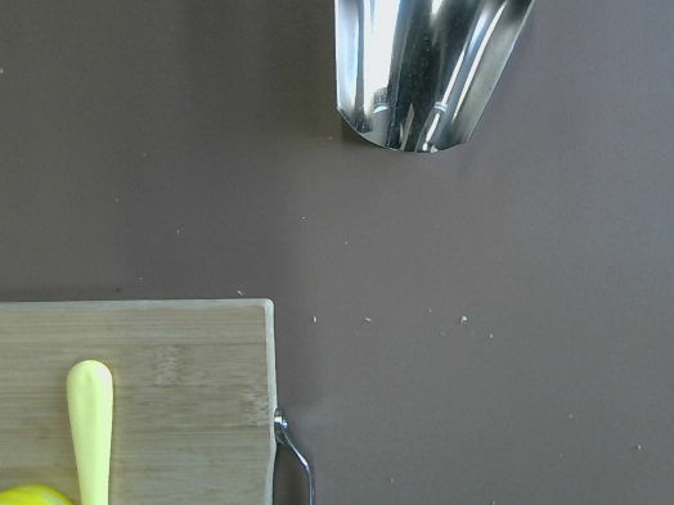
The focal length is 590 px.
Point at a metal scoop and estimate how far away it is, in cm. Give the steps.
Pixel: (435, 17)
Edge pixels: (335, 34), (520, 34)
Size in pixels = 520 - 335 = 185 px
Actual size ≈ 8.7 cm
Depth = focal length · actual size / size in pixels = 590 · 8.7 / 185 = 27.7 cm
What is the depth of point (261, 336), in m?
0.31
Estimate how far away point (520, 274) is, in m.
0.32
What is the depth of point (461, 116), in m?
0.29
